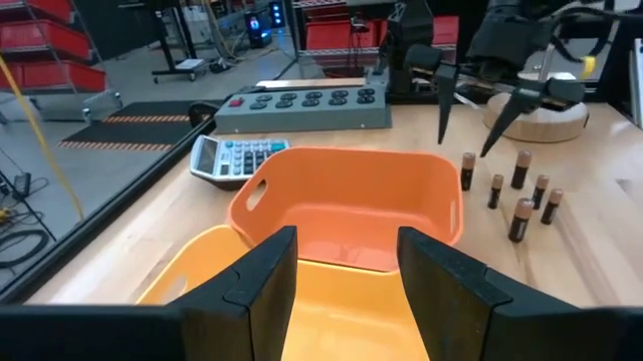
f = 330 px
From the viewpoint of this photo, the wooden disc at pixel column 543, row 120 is 48.5 centimeters away.
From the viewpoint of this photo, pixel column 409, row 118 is 62.1 centimeters away.
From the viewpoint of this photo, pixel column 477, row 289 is 6.4 centimeters away.
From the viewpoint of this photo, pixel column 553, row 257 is 31.9 centimeters away.
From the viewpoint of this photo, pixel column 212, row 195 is 47.5 centimeters away.
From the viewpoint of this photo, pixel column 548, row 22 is 31.6 centimeters away.
